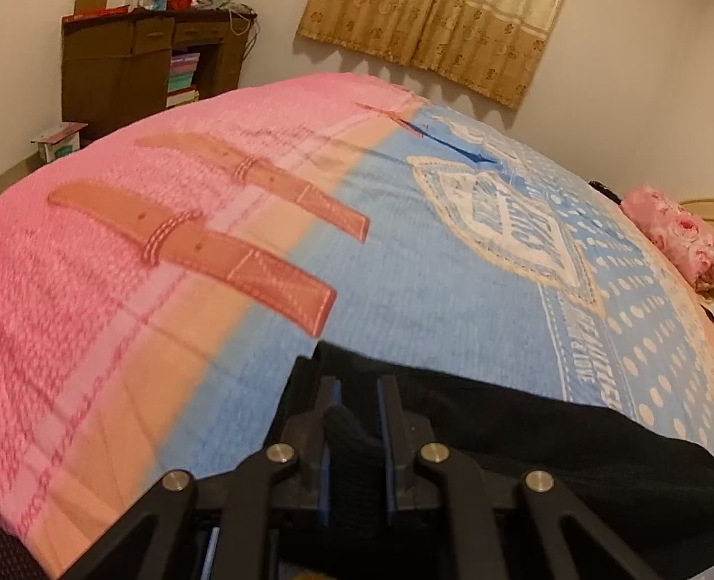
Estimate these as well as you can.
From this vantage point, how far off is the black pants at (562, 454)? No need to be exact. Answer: 17 centimeters
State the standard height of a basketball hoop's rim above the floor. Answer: A standard basketball rim is 10 feet, or about 3.05 metres, above the floor.
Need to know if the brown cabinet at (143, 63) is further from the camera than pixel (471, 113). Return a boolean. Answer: false
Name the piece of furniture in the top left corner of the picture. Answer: A brown wooden desk
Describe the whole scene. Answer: A gripper is holding a piece of black fabric over a bed in a bedroom. The bed has a pink, orange and blue cover printed with straps and white dots. Behind it are a brown piece of furniture against pale walls and a patterned gold-coloured curtain.
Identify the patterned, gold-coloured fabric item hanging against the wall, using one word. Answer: Curtain
